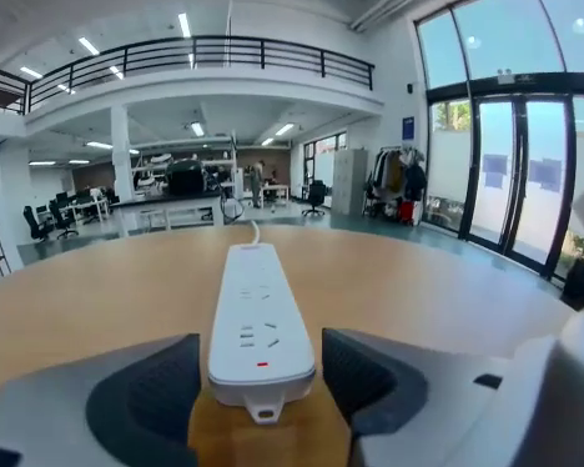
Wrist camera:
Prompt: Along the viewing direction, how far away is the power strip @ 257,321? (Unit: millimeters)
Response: Around 97 mm

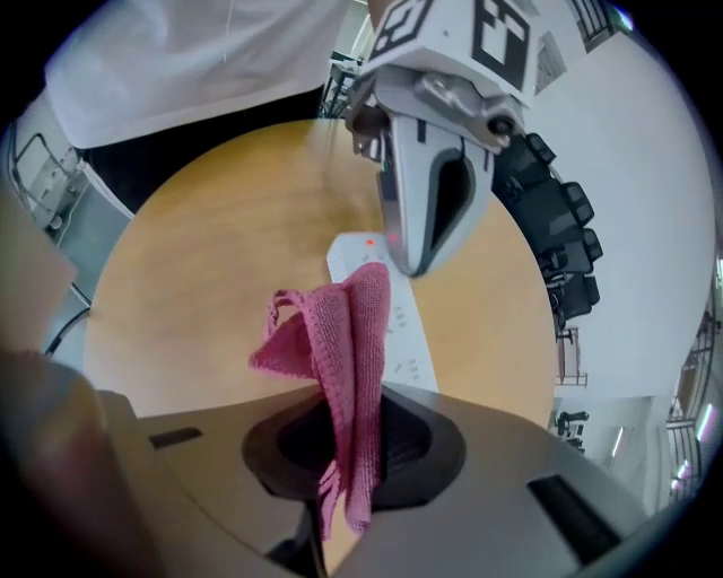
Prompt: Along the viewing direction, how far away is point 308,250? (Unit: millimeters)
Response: Around 149 mm

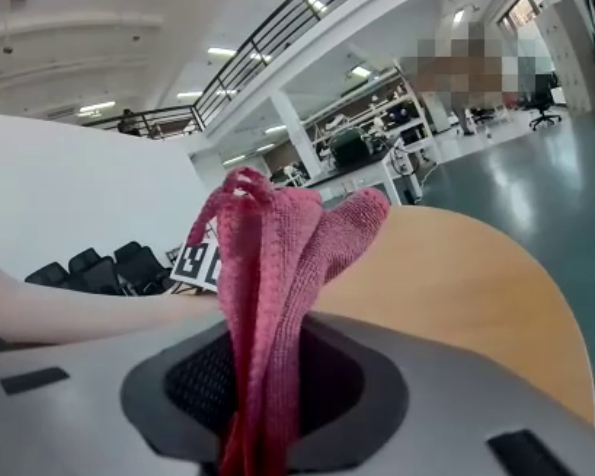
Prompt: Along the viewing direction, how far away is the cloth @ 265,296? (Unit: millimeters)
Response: Around 87 mm

